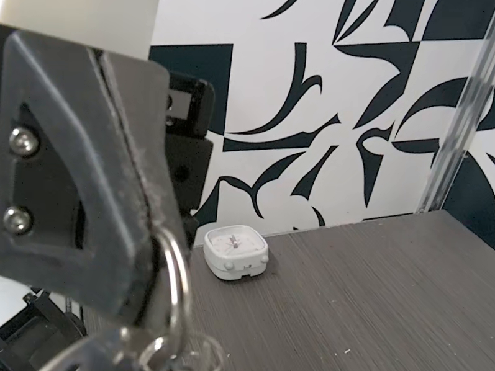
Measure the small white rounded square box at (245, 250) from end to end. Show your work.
Physical size ≈ 9.8 cm
Endpoints: (205, 257), (268, 247)
Size in the image = √((268 − 205)² + (257 − 247)²) = 64 px
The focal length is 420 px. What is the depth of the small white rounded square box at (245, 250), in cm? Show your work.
Distance = focal length × physical size / size in the image = 420 × 9.8 / 64 = 64.3 cm
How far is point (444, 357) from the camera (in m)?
0.55
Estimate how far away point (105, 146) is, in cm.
8.7
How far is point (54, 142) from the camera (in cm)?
9.5
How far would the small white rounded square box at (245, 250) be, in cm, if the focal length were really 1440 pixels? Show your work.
Distance = focal length × physical size / size in the image = 1440 × 9.8 / 64 = 220.5 cm
